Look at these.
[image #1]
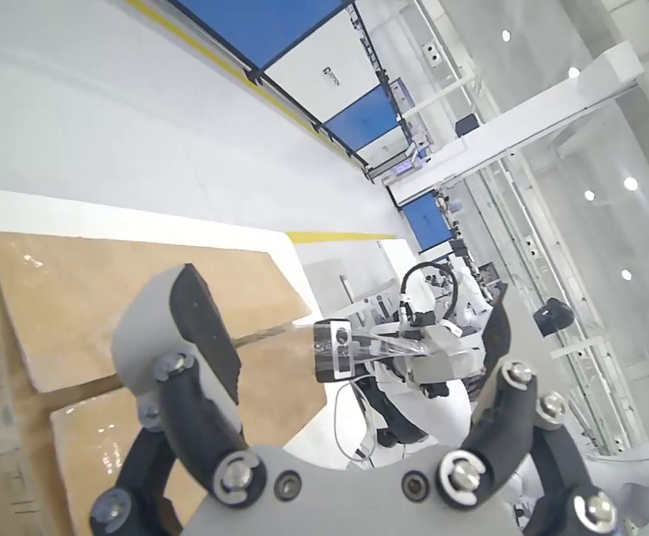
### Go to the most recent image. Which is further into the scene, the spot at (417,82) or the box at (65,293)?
The spot at (417,82)

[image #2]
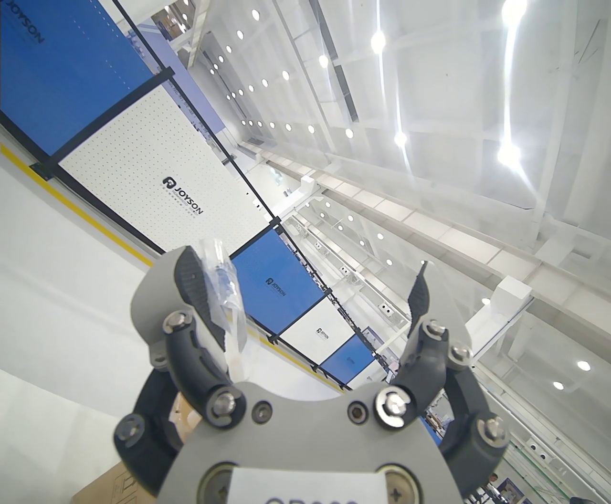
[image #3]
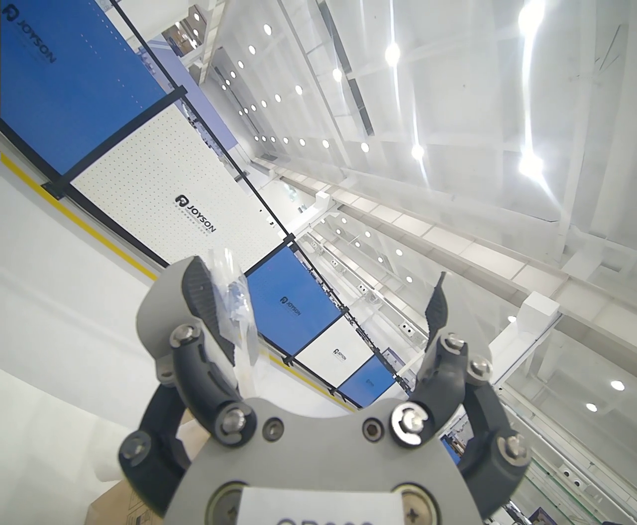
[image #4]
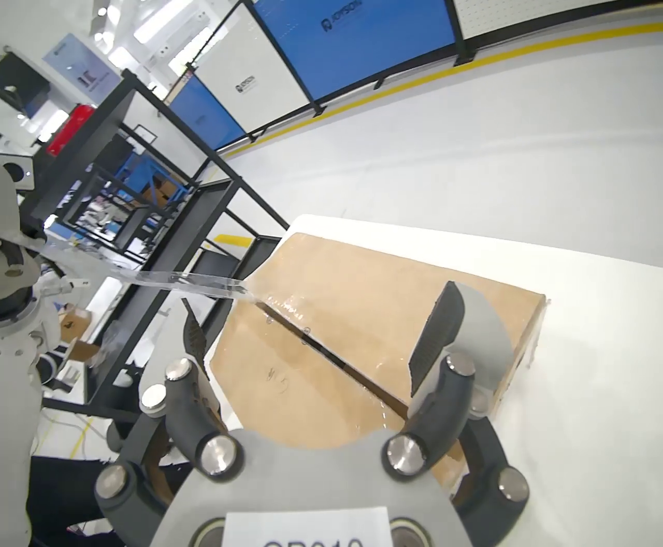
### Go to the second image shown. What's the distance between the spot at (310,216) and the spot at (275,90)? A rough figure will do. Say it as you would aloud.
Twenty-four feet

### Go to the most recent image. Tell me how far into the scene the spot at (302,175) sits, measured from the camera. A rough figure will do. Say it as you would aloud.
Seven feet

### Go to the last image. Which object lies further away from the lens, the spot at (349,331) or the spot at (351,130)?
The spot at (351,130)

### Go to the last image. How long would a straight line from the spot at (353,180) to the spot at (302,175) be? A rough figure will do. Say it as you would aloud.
Two feet

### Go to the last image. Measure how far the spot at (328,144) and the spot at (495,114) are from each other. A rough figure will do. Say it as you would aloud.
Four feet

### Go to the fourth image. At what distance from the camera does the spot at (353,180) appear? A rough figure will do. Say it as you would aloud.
Six feet

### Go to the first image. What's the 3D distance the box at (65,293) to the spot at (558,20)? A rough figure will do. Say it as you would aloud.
Thirty-one feet

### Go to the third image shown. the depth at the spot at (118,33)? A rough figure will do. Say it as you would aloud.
Four feet

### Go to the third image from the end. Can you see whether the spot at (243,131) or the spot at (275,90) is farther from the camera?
The spot at (243,131)

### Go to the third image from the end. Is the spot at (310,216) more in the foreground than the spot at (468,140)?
No

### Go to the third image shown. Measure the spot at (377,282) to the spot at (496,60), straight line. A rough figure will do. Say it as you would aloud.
Thirty-three feet

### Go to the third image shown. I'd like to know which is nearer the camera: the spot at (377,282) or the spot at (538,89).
The spot at (538,89)

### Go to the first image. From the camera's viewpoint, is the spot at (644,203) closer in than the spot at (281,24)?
No

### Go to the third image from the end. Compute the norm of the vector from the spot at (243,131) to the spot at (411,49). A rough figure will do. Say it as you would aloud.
Forty feet

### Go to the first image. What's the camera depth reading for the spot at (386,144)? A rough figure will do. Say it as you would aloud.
Eighteen feet

